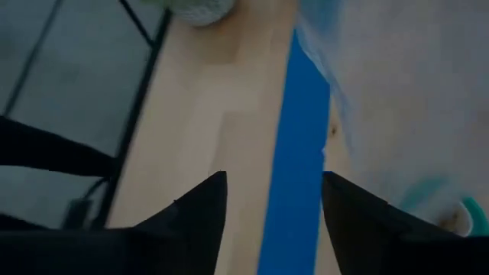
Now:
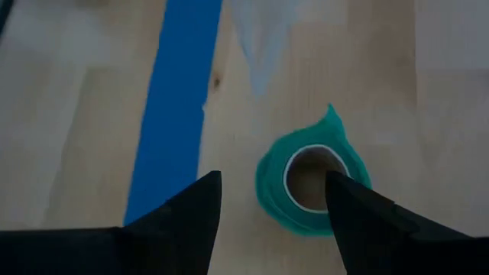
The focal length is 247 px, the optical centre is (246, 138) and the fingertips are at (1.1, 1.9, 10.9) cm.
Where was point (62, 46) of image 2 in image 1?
[200, 95]
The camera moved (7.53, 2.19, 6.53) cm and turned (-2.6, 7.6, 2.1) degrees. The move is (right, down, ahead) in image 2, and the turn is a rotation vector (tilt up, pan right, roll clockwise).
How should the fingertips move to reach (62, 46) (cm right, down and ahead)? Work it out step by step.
Same point in image 1: (200, 95)
Lens distortion: small
With the camera's turn undone = (200, 95) rotated by (2.6, -7.6, -2.1) degrees = (163, 84)
Shift in x = 163 − 62 = 101 px
Pixels from centre = 163 − 246 = -83 px
Depth = (focal length × move right − pixels from centre × move ahead) / shift = (247 × 7.53 − (-83) × 6.53) / 101 = (1859.91 − (-541.99)) / 101 = 2401.9 / 101 = 23.8 cm
Right of the camera ≈ -18.0 cm
Down from the camera ≈ -9.1 cm
From the fingertips = (right, down, depth) − fingertips = (-18.0, -9.1, 23.8) − (1.1, 1.9, 10.9) = (-19.1, -11.0, 12.9) cm
Would closing now pinch that exact spot? no
